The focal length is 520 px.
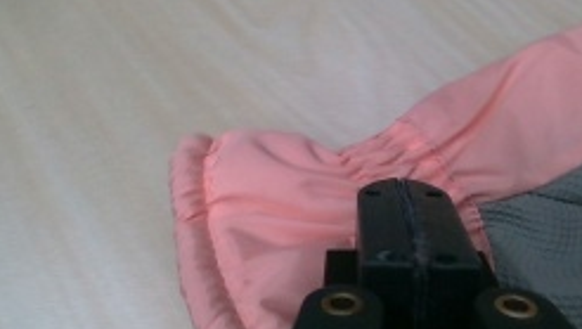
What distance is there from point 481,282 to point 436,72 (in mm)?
115

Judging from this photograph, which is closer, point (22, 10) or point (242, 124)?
point (242, 124)

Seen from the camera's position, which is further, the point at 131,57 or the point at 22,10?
the point at 22,10

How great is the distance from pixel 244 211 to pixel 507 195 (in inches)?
3.15

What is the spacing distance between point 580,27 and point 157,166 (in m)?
0.148

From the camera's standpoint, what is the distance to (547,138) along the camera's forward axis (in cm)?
15.1

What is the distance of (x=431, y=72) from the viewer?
178mm

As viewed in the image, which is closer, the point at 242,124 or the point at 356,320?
the point at 356,320

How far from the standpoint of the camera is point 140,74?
199mm

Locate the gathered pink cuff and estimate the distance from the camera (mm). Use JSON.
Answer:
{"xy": [249, 192], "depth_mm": 157}

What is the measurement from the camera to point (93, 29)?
0.214 m

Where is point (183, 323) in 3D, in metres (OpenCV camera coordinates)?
(-0.031, 0.047, 0.154)

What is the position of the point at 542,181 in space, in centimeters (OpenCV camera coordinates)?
(7.7, 0.5, 15.0)

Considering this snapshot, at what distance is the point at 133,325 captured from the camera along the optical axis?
0.156 meters

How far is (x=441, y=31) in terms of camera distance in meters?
0.185

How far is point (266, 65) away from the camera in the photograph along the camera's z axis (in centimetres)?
19.2

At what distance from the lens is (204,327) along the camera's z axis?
13.0 centimetres
